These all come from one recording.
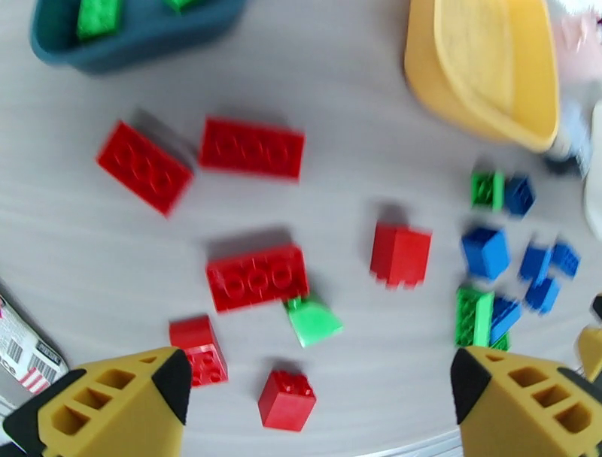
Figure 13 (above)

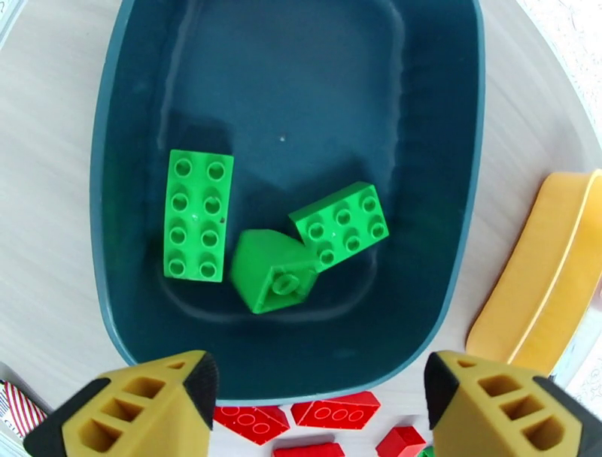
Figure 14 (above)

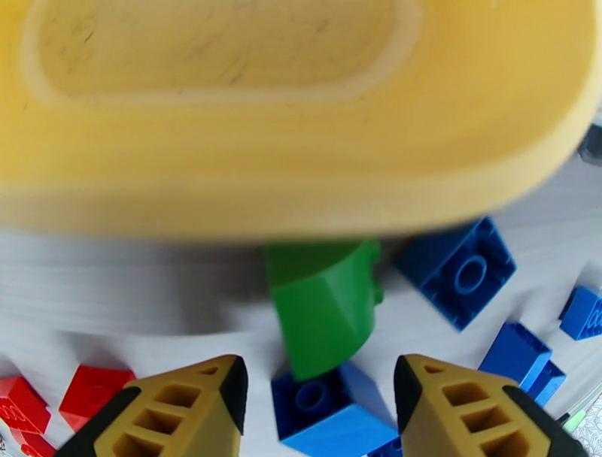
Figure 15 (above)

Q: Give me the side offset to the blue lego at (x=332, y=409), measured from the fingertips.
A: right 5 mm
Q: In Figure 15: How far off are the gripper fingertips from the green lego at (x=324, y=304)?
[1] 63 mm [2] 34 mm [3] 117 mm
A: 2
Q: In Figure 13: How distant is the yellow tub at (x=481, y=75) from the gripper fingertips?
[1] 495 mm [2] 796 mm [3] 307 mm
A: 3
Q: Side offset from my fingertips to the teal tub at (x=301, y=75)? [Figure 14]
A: left 7 mm
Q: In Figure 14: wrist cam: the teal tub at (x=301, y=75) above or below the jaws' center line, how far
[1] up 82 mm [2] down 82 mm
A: 1
